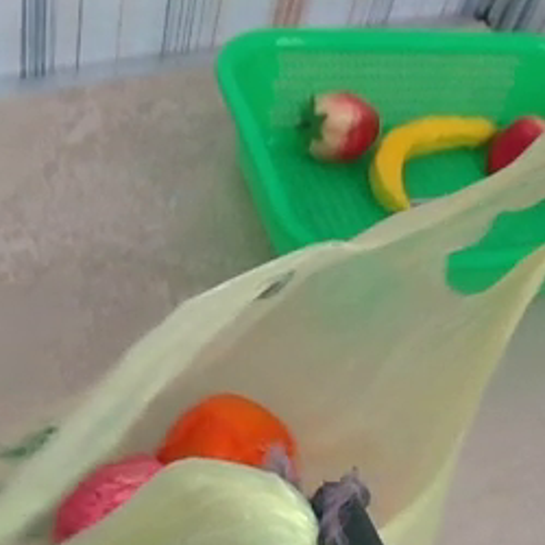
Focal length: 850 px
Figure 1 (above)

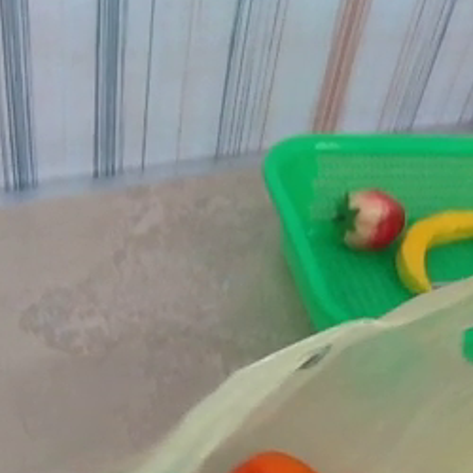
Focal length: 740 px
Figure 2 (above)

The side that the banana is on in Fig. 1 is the right.
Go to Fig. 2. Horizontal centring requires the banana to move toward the left.
